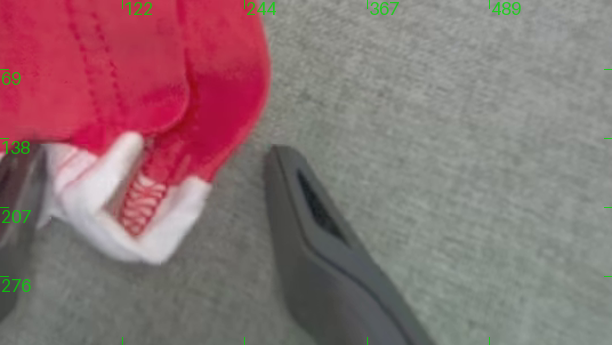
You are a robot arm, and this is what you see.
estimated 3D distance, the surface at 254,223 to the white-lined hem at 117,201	2.3 cm.
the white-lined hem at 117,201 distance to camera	8.9 cm.
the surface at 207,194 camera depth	9.4 cm.
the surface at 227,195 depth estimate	9.5 cm.
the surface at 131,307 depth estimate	8.9 cm.
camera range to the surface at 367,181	10.0 cm.
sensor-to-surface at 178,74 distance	8.4 cm.
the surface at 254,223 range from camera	9.5 cm.
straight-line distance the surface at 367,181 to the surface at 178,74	3.7 cm.
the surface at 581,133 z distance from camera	10.9 cm.
